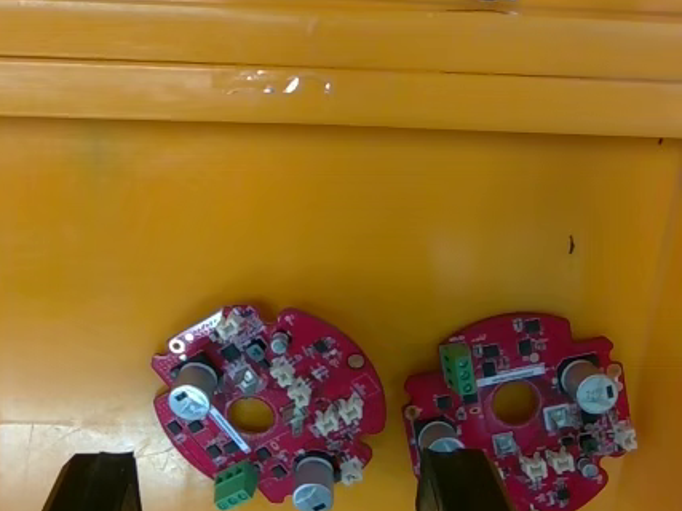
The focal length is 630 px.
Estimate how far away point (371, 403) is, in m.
0.245
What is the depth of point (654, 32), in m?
0.164
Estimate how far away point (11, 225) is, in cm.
23.8
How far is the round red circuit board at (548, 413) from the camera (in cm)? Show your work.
Physical size ≈ 9.2 cm
Endpoints: (409, 441), (627, 398)
Size in pixels = √((627 - 409)² + (441 - 398)²) = 222 px
Distance = focal length · physical size / size in pixels = 630 · 9.2 / 222 = 26.1 cm
